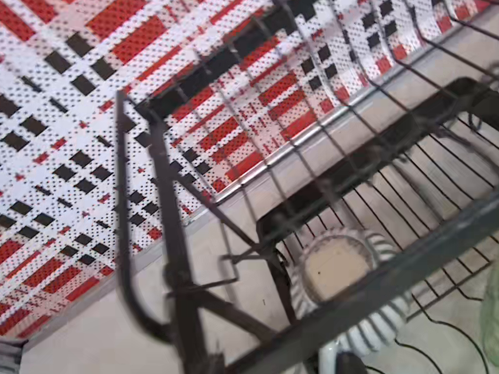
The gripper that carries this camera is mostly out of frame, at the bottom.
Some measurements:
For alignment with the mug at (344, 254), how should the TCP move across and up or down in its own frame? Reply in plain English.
Move the gripper 5.6 cm right and 8.1 cm down.
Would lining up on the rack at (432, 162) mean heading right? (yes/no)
yes
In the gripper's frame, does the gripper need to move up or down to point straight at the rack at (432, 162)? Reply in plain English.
It's down in the gripper's frame.
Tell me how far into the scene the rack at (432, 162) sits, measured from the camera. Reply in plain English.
Depth: 38.0 cm.
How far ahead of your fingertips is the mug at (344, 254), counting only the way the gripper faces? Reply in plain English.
15.5 cm from the fingertips.
